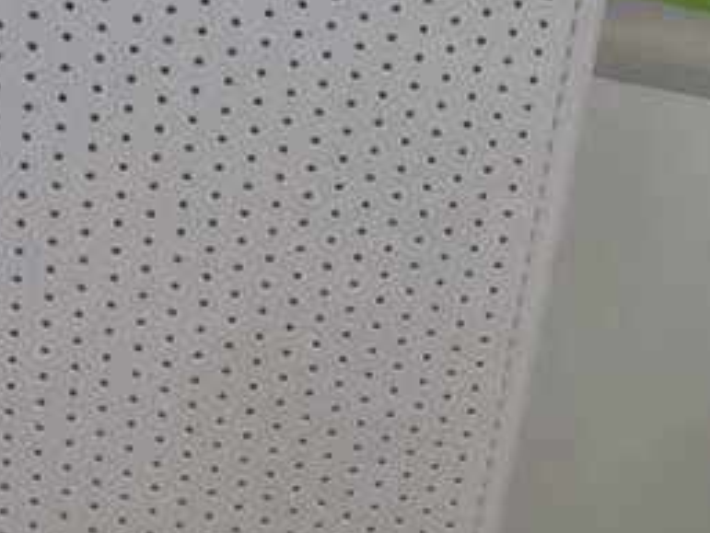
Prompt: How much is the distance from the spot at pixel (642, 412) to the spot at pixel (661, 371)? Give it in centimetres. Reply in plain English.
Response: They're about 5.3 centimeters apart.

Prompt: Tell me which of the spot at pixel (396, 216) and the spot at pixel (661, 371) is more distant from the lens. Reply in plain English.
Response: The spot at pixel (661, 371) is deeper.

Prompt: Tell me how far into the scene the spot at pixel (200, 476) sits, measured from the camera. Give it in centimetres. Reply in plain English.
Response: It's roughly 68.1 centimeters from the lens.

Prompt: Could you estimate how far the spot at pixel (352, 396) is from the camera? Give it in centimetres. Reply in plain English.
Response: The camera is 67.6 centimeters from the spot at pixel (352, 396).

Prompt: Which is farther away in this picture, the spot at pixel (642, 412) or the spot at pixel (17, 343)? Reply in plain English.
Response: The farther one is the spot at pixel (642, 412).

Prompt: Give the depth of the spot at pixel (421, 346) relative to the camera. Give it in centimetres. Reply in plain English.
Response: It's 67.2 centimeters away.

